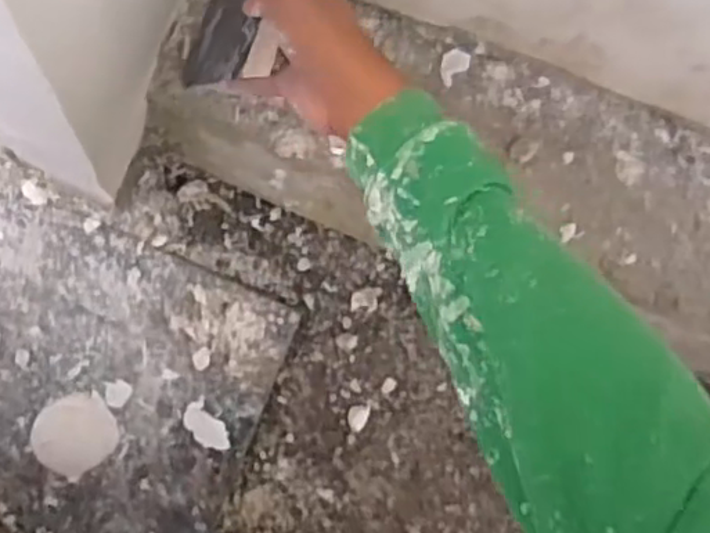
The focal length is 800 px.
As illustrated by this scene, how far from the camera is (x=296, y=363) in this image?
2.506 feet

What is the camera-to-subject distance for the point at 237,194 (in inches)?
30.50

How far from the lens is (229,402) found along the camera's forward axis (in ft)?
2.404

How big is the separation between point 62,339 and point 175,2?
342 mm

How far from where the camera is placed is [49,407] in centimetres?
72.2

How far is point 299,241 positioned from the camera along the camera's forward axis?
78.8cm

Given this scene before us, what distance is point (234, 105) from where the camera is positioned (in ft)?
1.925

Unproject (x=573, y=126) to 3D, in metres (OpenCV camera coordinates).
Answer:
(0.164, -0.110, 0.634)

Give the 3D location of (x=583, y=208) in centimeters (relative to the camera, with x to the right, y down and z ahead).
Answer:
(16.5, -4.7, 62.4)

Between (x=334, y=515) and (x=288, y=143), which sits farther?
(x=334, y=515)

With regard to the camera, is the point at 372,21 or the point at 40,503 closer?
the point at 372,21

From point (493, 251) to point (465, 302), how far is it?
0.087 ft

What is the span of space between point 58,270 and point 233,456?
230mm

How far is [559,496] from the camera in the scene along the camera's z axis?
33.4 cm

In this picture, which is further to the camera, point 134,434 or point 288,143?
point 134,434

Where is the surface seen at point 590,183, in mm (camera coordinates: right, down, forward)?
(173, -66, 633)

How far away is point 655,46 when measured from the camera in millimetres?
538

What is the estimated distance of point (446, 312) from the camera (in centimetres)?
38.6

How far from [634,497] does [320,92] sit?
0.255 metres

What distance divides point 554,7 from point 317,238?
34.2 cm

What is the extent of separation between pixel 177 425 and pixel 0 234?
0.791ft
